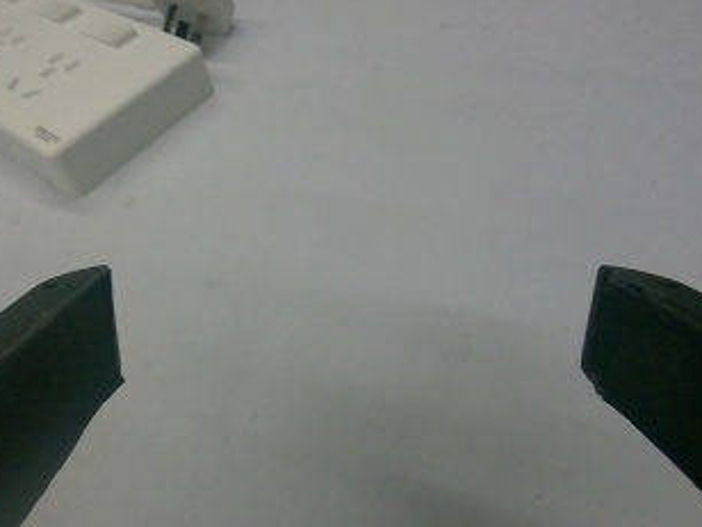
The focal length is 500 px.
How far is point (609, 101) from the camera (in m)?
0.219
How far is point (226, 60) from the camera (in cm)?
26.0
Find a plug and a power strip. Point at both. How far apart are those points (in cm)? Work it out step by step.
Plug: pixel (201, 21), depth ≈ 25.7 cm
Power strip: pixel (62, 78), depth ≈ 21.9 cm
Gap in the image plane ≈ 6.9 cm
Depth gap = 25.7 − 21.9 = 3.8 cm
Distance = √(gap in the image plane² + depth gap²) = √(6.9² + 3.8²) = 7.9 cm
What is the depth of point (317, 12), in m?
0.280
